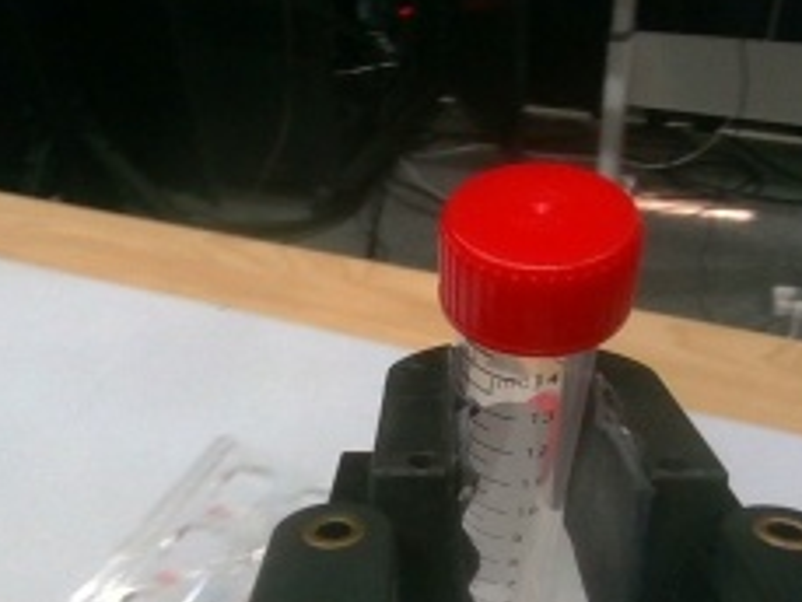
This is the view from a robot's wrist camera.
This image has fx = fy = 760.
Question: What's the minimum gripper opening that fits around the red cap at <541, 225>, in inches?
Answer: 0.7 in

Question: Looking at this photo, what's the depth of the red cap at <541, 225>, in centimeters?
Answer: 6.4 cm

